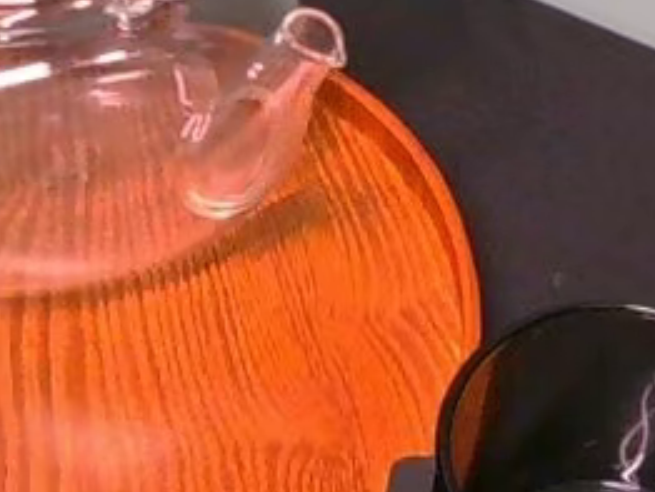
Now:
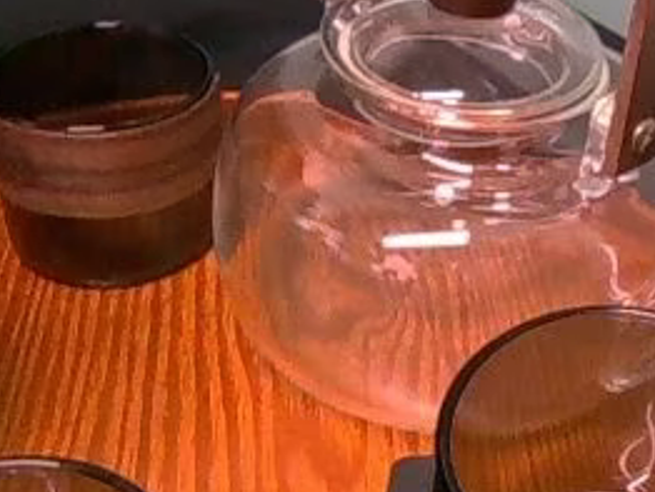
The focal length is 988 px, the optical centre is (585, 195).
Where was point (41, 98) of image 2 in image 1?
out of view
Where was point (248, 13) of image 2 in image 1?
out of view
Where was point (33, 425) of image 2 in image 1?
out of view
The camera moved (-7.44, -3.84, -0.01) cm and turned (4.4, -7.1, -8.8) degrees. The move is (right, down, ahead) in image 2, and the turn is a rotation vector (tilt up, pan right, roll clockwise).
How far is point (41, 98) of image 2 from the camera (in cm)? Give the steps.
Same point in image 1: out of view, so can't triangulate
Estimated depth ≈ 32.3 cm
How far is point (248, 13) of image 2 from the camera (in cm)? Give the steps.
Same point in image 1: out of view, so can't triangulate
Estimated depth ≈ 49.0 cm
